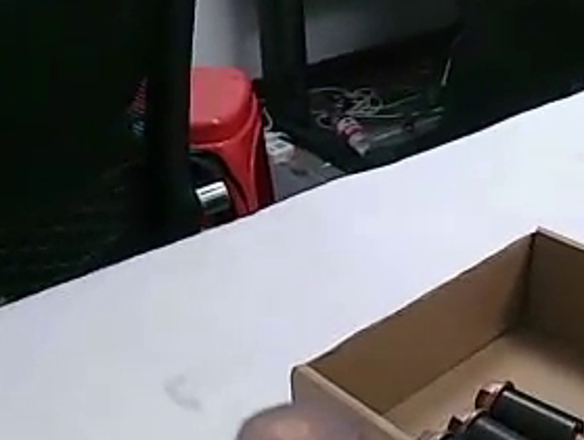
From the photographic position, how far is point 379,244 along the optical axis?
62.9cm

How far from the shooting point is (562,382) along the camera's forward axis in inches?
19.58

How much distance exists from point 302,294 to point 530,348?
0.143 metres

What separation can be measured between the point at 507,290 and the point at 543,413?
9.4 cm

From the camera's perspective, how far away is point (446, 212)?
2.161ft

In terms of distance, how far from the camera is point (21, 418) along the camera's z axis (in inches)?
20.01

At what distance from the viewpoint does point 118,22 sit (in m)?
0.809

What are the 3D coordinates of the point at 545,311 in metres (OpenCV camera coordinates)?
(0.145, 0.052, 0.532)

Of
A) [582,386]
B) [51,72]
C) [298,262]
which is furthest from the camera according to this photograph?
[51,72]

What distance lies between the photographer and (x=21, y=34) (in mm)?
763

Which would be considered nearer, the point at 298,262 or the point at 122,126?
the point at 298,262

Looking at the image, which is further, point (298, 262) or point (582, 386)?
point (298, 262)

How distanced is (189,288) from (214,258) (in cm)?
3.7

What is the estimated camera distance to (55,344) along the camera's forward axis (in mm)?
563

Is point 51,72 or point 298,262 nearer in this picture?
point 298,262

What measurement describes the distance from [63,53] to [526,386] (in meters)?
0.481

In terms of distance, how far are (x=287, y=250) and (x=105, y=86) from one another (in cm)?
28.8

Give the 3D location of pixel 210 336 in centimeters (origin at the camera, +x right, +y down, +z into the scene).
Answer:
(-4.8, 6.8, 55.3)

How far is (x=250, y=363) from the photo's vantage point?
20.75 inches

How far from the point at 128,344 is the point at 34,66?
1.039 feet

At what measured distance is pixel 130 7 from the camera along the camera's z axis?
0.810 m

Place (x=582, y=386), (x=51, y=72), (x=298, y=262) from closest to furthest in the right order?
(x=582, y=386) → (x=298, y=262) → (x=51, y=72)

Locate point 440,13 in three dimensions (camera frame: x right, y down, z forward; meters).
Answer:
(0.450, -0.617, 2.908)
